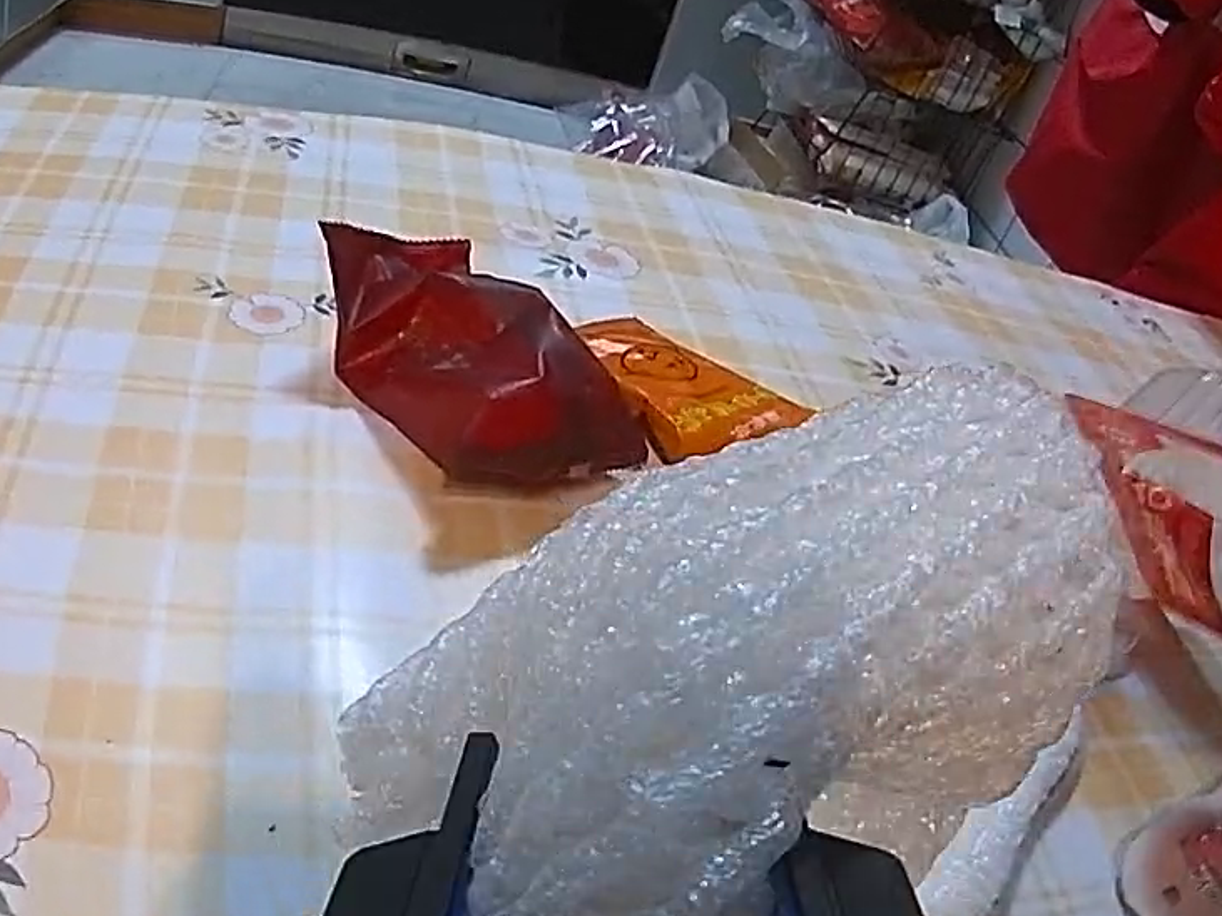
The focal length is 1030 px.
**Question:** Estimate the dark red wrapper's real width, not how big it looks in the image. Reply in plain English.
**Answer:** I'd estimate 0.068 metres.

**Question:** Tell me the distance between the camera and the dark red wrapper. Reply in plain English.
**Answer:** It's roughly 0.326 metres from the lens.

